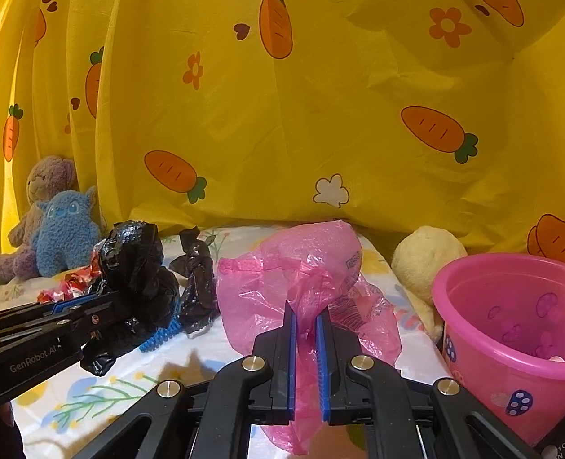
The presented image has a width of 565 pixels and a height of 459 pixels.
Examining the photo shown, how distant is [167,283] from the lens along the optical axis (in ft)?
0.56

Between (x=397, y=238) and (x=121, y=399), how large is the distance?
53.0 centimetres

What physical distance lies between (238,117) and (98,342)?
0.41 m

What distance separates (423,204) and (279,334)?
1.695ft

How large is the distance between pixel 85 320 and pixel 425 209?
570 millimetres

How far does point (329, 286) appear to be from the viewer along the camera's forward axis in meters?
0.11

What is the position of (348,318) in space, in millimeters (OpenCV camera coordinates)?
(29, 40, 117)

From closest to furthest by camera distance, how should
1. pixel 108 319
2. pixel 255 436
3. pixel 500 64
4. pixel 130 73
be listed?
pixel 108 319 → pixel 255 436 → pixel 500 64 → pixel 130 73

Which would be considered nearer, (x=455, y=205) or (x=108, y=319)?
(x=108, y=319)

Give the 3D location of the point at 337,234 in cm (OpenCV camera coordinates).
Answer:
(2.5, 0.2, 12.8)

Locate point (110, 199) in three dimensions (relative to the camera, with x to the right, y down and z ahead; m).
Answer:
(-0.373, -0.068, 0.516)

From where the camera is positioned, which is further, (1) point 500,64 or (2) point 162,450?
(1) point 500,64

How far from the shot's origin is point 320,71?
436 mm

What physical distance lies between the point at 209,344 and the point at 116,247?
0.629 ft

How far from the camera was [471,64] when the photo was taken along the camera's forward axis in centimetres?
37.0

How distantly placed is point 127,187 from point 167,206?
11.1 centimetres

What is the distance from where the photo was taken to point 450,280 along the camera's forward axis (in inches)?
10.19

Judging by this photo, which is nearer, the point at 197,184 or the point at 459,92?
the point at 459,92

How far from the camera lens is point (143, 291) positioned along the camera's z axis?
15.1 centimetres

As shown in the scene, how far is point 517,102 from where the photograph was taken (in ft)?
1.16

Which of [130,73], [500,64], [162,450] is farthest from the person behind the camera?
[130,73]

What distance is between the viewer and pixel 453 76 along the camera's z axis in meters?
0.40

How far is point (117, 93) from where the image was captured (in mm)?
447
